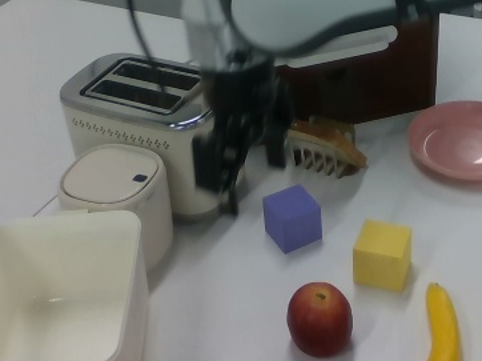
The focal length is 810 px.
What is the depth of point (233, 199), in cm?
82.4
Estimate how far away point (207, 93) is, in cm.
79.0
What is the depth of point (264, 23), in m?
0.610
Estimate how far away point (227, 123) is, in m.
0.792
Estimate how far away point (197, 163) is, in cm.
79.3
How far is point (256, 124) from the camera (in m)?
0.829
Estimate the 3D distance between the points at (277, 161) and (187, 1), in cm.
24.0
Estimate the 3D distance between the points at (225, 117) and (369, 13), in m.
0.235
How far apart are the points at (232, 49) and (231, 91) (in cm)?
4.8
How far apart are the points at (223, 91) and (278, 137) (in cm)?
12.9
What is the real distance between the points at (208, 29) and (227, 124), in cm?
10.6
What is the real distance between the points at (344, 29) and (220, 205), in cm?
28.8
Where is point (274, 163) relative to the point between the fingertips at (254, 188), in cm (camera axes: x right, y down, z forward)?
2.2, -2.5, 2.7
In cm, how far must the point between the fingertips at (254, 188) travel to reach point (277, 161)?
4.3
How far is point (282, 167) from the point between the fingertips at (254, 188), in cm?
4.3
